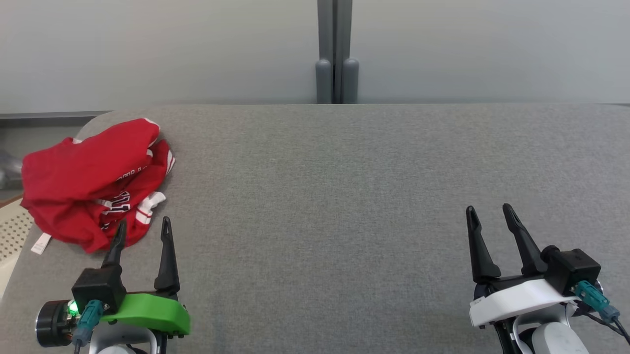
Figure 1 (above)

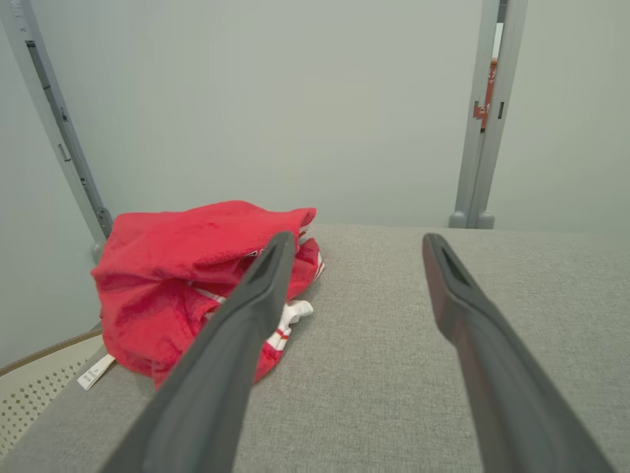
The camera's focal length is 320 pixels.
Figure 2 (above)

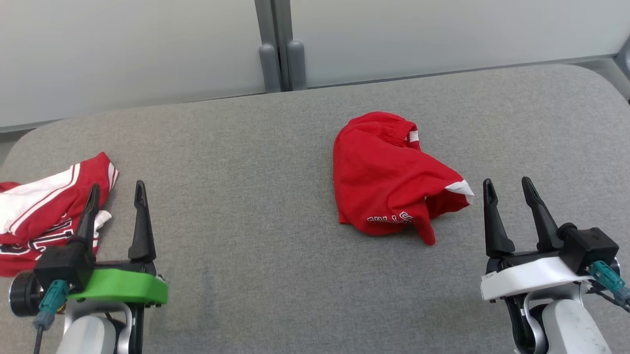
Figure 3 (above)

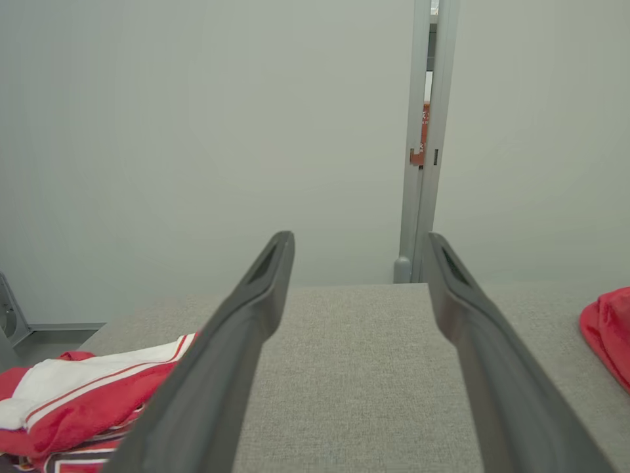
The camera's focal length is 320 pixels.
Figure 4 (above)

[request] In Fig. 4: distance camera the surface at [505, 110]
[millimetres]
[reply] 605
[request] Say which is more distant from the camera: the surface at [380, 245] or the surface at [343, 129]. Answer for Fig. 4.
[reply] surface at [380, 245]
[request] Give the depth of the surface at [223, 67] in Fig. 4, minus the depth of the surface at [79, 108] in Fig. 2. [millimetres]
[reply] -196
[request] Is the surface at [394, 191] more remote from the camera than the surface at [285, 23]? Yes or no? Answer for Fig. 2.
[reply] yes
